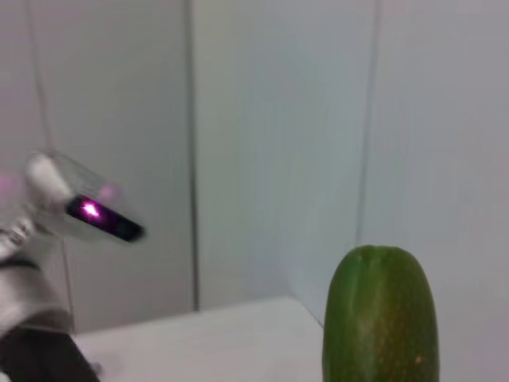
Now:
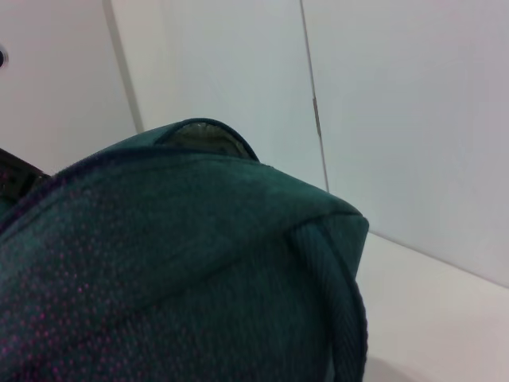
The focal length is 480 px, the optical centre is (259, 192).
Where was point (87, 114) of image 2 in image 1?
[155, 150]
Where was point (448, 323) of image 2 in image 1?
out of view
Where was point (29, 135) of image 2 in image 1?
[99, 158]
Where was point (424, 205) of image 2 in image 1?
out of view
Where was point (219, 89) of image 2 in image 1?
[279, 196]
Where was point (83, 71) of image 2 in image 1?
[160, 113]
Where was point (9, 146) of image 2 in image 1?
[80, 164]
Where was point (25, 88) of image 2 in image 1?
[107, 118]
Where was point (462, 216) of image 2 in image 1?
out of view
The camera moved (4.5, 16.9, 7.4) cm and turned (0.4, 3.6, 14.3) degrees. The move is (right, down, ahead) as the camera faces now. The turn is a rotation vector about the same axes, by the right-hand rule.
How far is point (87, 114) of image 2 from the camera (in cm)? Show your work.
In image 1: (155, 150)
Lens distortion: small
Corrected for the turn = (155, 150) rotated by (-0.4, -3.6, -14.3) degrees = (116, 184)
Disparity in y = 184 - 114 = 70 px
Pixels from centre = 184 - 192 = -8 px
Depth = (focal length * move down - pixels from centre * move ahead) / disparity = (480 * 16.9 - (-8) * 7.4) / 70 = (8112 - (-59.2)) / 70 = 8171.2 / 70 = 116.7 cm
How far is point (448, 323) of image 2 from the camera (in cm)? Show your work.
In image 1: out of view, so can't triangulate
Depth by eye ~ 39.2 cm
